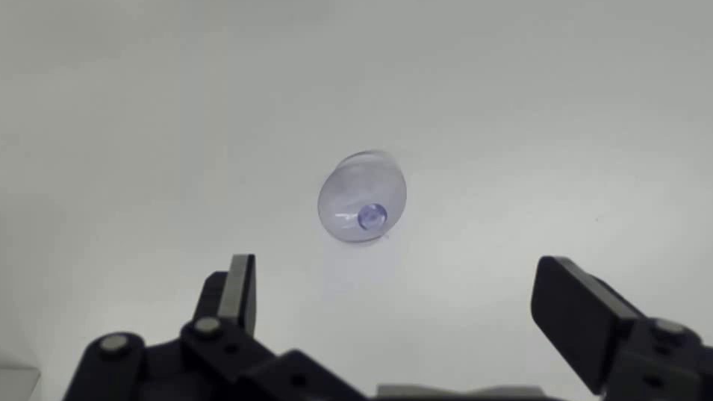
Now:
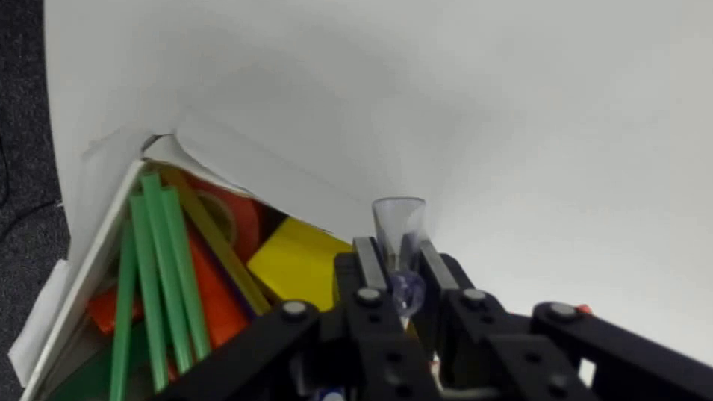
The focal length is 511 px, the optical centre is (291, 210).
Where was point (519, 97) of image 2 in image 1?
[11, 185]
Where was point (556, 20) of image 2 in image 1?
out of view
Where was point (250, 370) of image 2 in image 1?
on the gripper
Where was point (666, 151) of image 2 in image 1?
[237, 178]
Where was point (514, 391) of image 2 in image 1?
on the gripper
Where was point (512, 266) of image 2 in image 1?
hidden
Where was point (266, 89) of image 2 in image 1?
out of view
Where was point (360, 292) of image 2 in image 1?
on the gripper
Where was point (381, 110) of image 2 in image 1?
out of view
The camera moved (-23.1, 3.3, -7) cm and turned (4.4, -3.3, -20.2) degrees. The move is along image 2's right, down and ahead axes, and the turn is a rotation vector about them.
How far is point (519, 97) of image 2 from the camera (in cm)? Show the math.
In image 1: (11, 185)
Lens distortion: small
Corrected for the turn = (11, 185) rotated by (-4.4, 3.3, 20.2) degrees = (68, 137)
Disparity in x = 68 - 519 = -451 px
Pixels from centre = 68 - 291 = -223 px
Depth = (focal length * move right - pixels from centre * move ahead) / disparity = (511 * (-23.1) - (-223) * (-7)) / (-451) = (-11804.1 - 1561) / (-451) = -13365.1 / (-451) = 29.6 cm
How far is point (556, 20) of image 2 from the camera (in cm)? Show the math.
In image 1: out of view, so can't triangulate
Depth by eye ~ 28.0 cm
